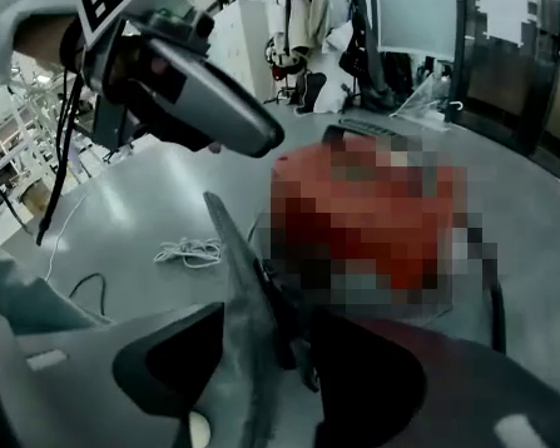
Input: Check: the spot at <122, 198> nearer than 200 cm to camera?
Output: Yes.
Input: Is the spot at <110, 235> farther from the camera than the spot at <360, 71>?
Output: No.
Input: Let me know the depth of the spot at <229, 48>. Give it in centimeters.
Output: 227 cm.
